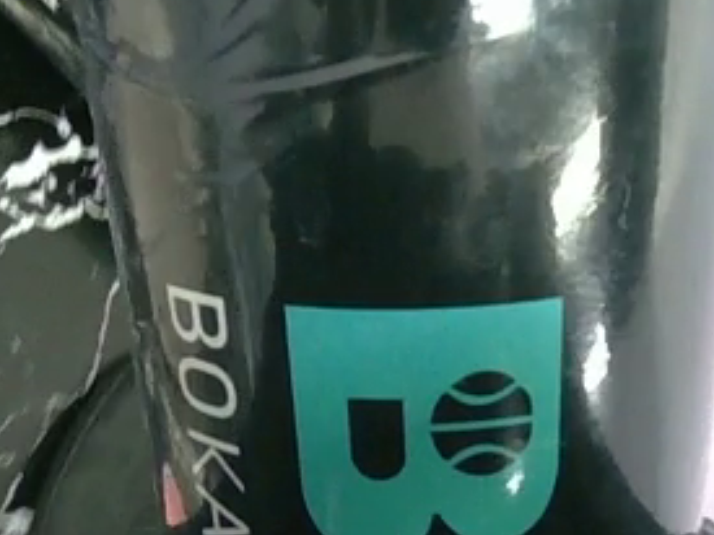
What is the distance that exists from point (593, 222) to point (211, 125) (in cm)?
3.0

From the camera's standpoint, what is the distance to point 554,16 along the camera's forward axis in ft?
0.239

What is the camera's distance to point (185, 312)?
0.087 m

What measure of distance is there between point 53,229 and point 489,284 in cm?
36.0

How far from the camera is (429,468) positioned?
84 mm

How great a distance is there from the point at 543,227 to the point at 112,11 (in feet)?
0.120

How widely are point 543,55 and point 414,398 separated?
0.028 metres

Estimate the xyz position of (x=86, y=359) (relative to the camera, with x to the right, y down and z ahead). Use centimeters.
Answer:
(-10.4, 3.7, 40.2)

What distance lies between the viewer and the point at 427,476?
85mm

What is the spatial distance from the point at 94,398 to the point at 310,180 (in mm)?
338

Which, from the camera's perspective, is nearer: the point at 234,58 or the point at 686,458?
the point at 234,58

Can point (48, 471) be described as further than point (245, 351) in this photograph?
Yes

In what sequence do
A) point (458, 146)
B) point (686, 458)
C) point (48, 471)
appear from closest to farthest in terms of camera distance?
point (458, 146) < point (686, 458) < point (48, 471)

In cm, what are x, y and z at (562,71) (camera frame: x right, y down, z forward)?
(1.5, -1.4, 7.4)

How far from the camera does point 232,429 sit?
0.289 ft

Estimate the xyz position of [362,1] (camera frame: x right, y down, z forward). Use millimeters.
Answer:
(1, -18, 72)

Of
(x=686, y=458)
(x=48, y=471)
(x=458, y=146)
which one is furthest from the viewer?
(x=48, y=471)

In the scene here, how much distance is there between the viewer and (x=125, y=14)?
0.262 ft

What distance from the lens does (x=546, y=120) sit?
7.5cm

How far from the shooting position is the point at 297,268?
0.080 meters

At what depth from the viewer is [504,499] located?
0.086 m
